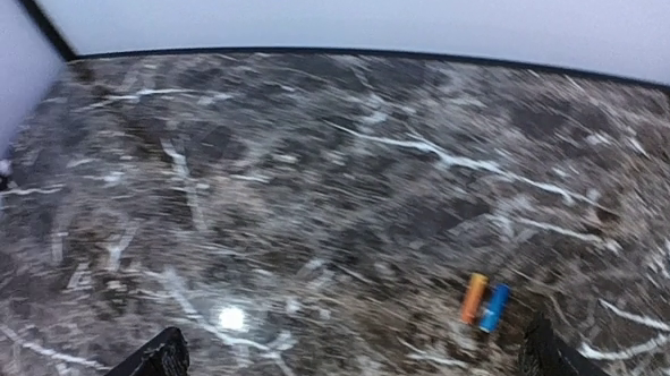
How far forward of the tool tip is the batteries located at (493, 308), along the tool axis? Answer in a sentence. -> The batteries located at (493, 308) lies ahead of the gripper tips, along the gripper axis, by 14.3 cm.
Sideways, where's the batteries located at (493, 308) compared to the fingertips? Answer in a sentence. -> Lining my fingers up with the batteries located at (493, 308) takes a sideways move of 11.4 cm right.
